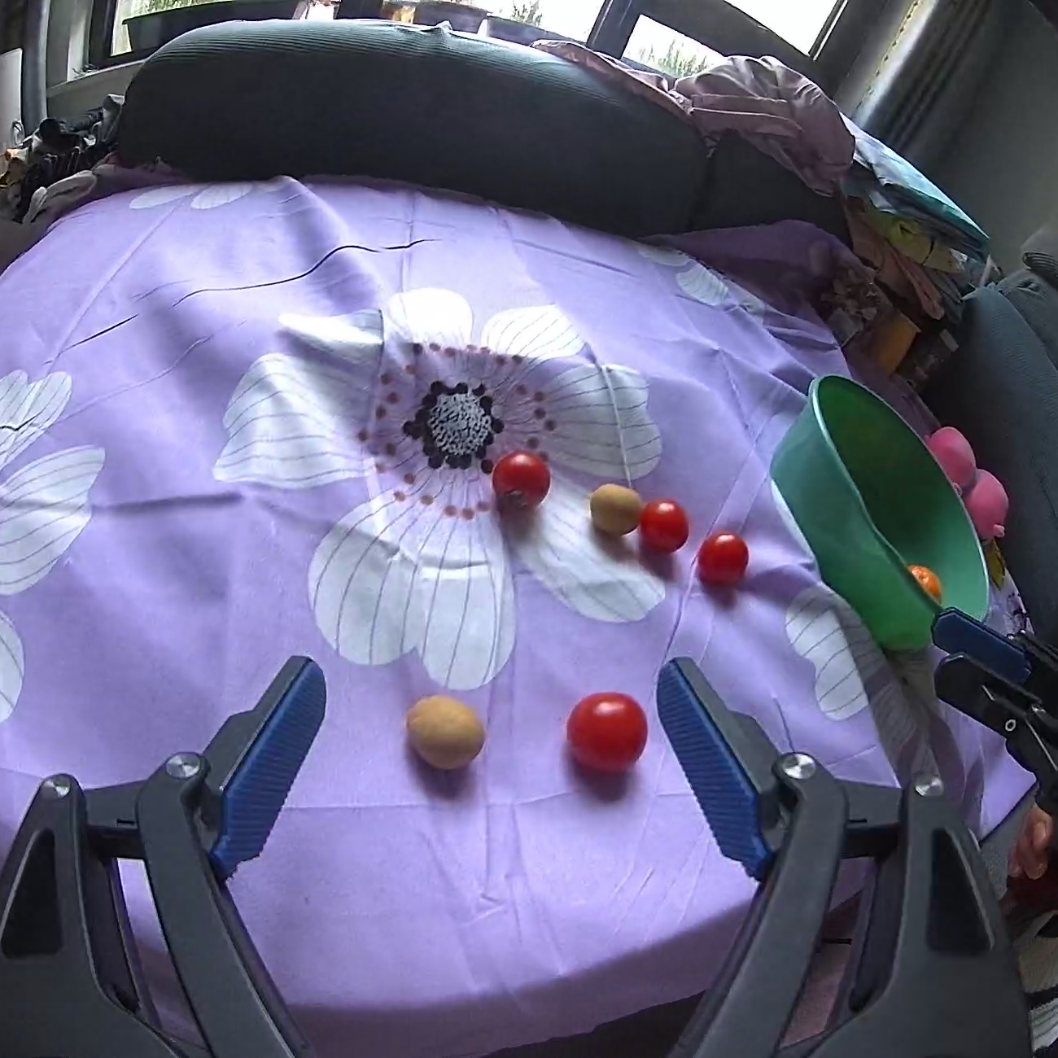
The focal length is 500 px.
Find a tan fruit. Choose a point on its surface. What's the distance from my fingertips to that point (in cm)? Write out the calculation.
Where the fingertips would meet: pixel (497, 663), depth ~ 13.1 cm
Tan fruit: pixel (616, 509), depth ~ 24.0 cm
Forward = object depth - fingertip depth = 24.0 - 13.1 = 10.9 cm
Right of the fingertips ~ 5.8 cm
Down from the fingertips ~ -4.6 cm
Distance = sqrt(forward**2 + right**2 + down**2) = sqrt(10.9**2 + 5.8**2 + (-4.6)**2) = 13.2 cm
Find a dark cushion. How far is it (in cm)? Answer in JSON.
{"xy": [415, 107], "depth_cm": 39.5}
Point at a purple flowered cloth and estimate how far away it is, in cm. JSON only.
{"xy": [171, 326], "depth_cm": 23.4}
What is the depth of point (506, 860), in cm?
13.9
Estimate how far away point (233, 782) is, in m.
0.067
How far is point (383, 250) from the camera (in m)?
0.335
